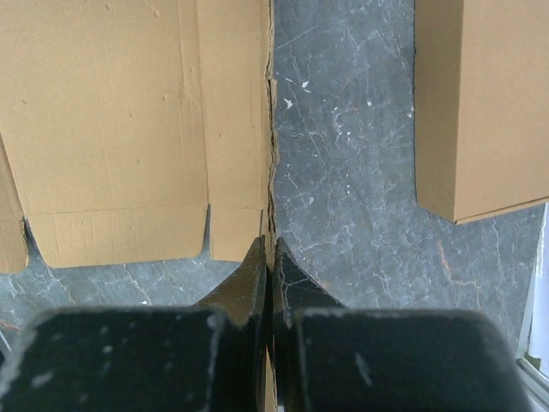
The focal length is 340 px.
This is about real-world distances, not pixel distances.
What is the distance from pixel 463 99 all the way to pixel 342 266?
0.23 meters

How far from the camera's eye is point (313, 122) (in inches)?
13.97

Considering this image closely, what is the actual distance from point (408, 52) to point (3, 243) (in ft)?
1.49

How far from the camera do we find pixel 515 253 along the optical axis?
487 millimetres

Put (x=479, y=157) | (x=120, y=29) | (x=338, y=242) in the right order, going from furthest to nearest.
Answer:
(x=338, y=242), (x=479, y=157), (x=120, y=29)

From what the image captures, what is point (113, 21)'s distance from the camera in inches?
11.27

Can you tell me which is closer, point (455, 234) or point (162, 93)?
point (162, 93)

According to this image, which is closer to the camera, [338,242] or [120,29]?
[120,29]

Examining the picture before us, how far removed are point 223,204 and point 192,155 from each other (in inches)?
2.44

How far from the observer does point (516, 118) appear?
331mm

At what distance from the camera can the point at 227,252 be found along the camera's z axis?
0.39m

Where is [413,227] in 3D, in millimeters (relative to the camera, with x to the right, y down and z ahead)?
(180, 26, 431)

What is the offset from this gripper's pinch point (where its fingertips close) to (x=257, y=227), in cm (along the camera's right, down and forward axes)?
(-1.7, 0.7, 23.3)

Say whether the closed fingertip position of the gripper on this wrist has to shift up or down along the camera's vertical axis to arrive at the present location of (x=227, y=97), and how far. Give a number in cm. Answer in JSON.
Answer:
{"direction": "up", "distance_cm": 12.4}

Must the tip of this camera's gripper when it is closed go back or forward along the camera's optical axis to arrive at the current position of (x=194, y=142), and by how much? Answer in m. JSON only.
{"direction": "forward", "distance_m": 0.187}

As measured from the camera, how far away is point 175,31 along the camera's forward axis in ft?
0.98

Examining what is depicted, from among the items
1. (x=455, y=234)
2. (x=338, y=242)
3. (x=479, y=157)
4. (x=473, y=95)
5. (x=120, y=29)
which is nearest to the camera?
(x=120, y=29)

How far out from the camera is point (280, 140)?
1.161 feet

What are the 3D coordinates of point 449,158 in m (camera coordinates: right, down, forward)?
(0.180, -0.050, 0.341)

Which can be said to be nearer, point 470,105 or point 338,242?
point 470,105

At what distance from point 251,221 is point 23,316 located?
27.1cm

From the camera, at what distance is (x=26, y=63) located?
11.17 inches

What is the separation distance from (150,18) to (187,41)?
0.115 ft

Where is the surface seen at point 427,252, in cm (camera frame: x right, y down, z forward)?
(20.7, 6.2, 45.1)

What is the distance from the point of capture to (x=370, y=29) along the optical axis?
1.093 feet

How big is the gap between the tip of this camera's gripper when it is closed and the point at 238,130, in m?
0.21

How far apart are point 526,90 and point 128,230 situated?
16.69 inches
